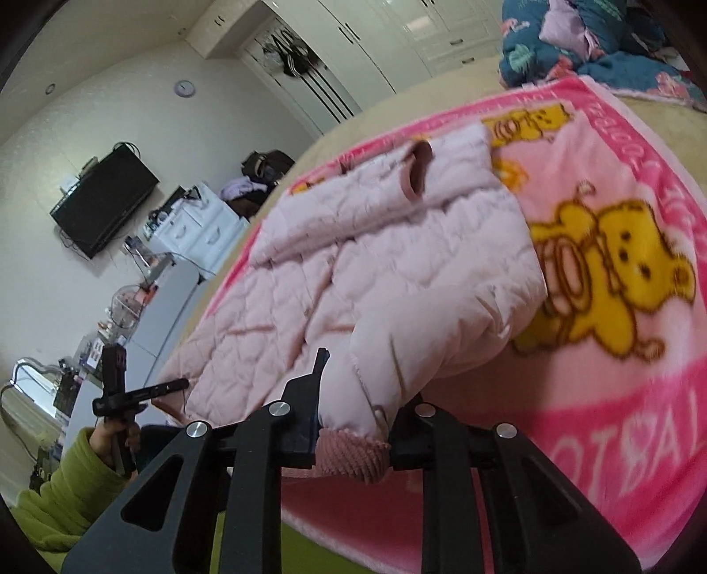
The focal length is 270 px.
Could you check if pixel (287, 88) is closer to the camera than 20 feet? Yes or no?
Yes.
Please estimate how far pixel (182, 380) lies from pixel (205, 213). [feet] A rough figure will do. Write numbers in words.
Five feet.
Which is closer to the camera if you compare pixel (275, 189) and pixel (552, 403)?
Pixel (552, 403).
Along the camera's viewing axis, how much farther is pixel (264, 143) than pixel (183, 304)? [feet] A rough figure will do. Write numbers in words.
Four feet.
